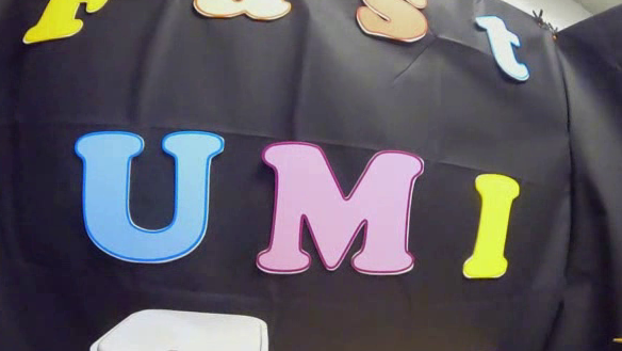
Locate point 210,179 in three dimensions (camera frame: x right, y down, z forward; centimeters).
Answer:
(-21.3, 0.6, 70.1)

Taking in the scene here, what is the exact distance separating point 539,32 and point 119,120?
1.251m

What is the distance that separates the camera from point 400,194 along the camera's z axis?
74.6cm

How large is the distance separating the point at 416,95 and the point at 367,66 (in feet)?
0.459

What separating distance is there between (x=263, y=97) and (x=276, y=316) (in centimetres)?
55.6

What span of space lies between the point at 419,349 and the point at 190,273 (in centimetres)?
61.5

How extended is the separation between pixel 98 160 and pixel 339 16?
687mm

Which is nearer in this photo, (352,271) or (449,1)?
(352,271)

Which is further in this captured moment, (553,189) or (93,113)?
(553,189)

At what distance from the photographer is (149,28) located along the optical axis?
0.691 metres

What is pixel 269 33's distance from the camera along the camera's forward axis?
745 millimetres

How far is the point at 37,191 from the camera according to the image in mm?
626

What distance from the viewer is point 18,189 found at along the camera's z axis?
0.617m

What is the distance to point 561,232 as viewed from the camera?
79.3 centimetres

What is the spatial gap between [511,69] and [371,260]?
0.732 m

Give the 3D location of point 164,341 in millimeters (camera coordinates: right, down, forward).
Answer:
(-179, 220, 336)

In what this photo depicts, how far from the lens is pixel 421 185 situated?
29.98 inches

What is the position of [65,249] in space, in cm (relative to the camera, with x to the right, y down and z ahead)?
(-57.6, 16.8, 62.9)

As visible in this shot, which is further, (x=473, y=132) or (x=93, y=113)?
(x=473, y=132)

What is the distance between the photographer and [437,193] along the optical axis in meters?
0.763

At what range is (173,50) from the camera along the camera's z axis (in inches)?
27.58
